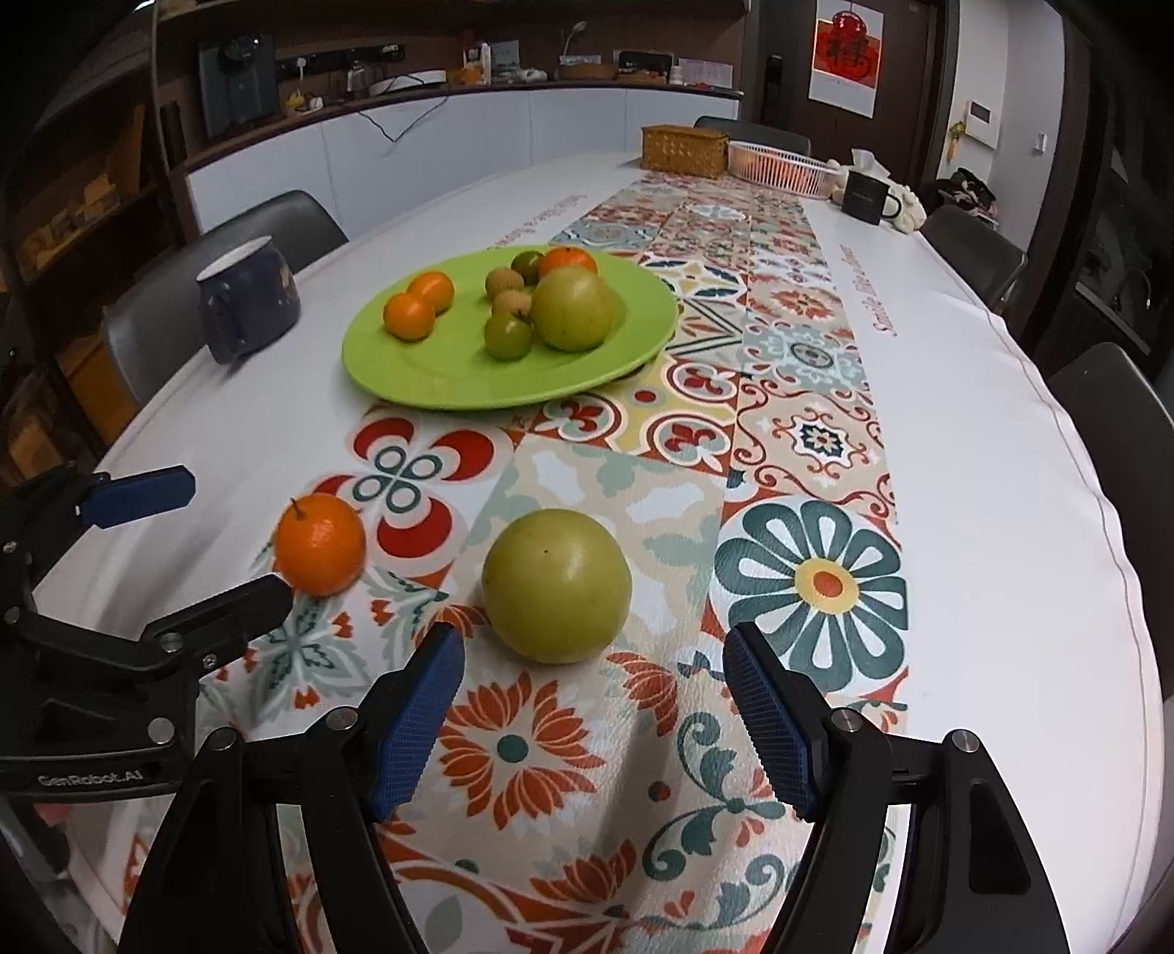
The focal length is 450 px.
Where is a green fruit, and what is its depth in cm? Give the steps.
Position in the image: (556, 577)
Edge pixels: (556, 508), (556, 663)
Size in the image = 663 - 508 = 155 px
Actual size: about 4.7 cm
Depth = focal length * actual size / size in the image = 450 * 4.7 / 155 = 13.6 cm
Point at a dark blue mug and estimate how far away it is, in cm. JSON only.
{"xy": [250, 303], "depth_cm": 25.7}
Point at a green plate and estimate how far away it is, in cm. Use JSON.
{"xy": [446, 372], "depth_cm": 24.1}
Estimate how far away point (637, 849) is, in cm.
10.9
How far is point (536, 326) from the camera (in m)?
0.24
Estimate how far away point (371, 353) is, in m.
0.24
